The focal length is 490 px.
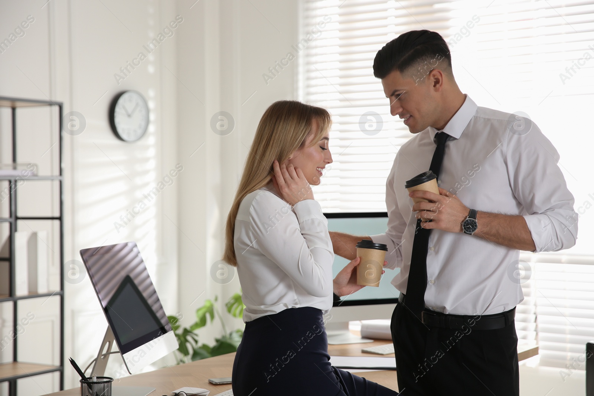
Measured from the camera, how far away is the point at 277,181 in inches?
55.3

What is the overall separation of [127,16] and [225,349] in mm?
2623

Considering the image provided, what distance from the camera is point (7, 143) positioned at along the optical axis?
3.02 metres

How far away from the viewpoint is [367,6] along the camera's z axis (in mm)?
3715

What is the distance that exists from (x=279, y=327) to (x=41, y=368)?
2.26 m

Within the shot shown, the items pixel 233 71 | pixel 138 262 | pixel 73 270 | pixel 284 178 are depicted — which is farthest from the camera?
pixel 233 71

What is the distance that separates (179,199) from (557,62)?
303 centimetres

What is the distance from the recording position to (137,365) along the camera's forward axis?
159 centimetres

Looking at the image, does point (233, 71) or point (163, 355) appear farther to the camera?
point (233, 71)

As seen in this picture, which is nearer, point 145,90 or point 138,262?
point 138,262

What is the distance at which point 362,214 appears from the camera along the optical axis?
2.49 metres

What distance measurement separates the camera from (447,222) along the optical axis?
59.2 inches

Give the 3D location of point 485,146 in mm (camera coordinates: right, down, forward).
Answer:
(629, -173, 1642)

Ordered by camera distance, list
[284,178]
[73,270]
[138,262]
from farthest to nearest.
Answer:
1. [73,270]
2. [138,262]
3. [284,178]

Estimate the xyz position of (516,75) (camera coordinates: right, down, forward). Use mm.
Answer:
(1456, -811, 3266)

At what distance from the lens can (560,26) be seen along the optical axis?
316 cm

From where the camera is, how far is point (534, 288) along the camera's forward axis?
321 centimetres

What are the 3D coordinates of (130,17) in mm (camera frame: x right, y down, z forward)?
(-1291, -1402, 3814)

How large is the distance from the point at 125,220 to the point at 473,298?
2875 millimetres

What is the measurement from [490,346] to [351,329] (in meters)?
2.11

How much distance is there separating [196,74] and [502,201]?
3.08 m

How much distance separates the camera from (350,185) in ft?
12.4

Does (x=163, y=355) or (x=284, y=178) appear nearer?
(x=284, y=178)
